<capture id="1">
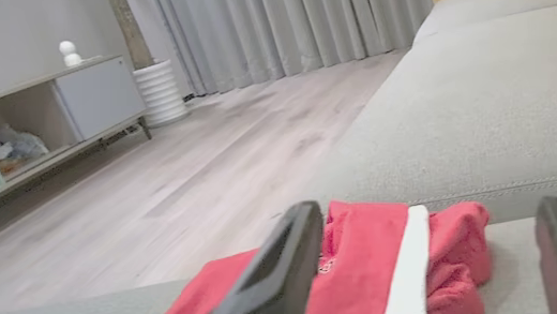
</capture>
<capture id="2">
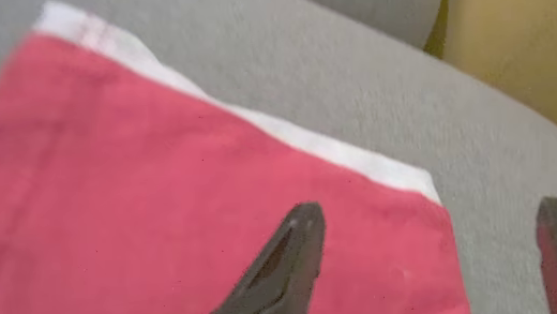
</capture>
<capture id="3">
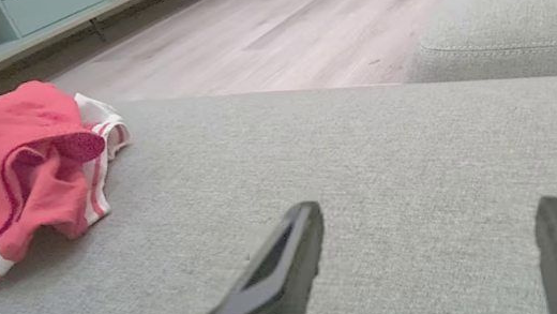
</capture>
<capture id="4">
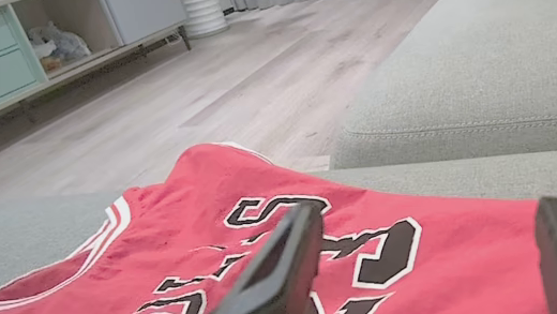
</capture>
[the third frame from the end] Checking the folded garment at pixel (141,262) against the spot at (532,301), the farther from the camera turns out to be the spot at (532,301).
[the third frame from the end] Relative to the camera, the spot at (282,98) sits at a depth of 23 centimetres.
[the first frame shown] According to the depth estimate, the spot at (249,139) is 252 centimetres from the camera.
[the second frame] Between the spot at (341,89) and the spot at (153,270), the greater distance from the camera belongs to the spot at (341,89).
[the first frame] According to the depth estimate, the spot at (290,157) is 208 centimetres from the camera.
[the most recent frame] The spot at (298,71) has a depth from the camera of 221 centimetres.
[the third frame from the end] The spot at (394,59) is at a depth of 28 centimetres.
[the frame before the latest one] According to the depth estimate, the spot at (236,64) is 181 centimetres from the camera.
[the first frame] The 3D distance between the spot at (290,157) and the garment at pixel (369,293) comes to 181 centimetres.
